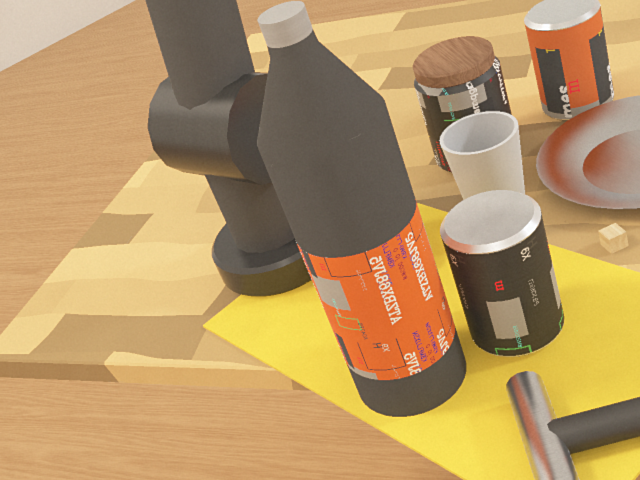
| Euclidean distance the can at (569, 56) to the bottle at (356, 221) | 42.0cm |
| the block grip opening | 2.2cm |
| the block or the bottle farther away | the block |
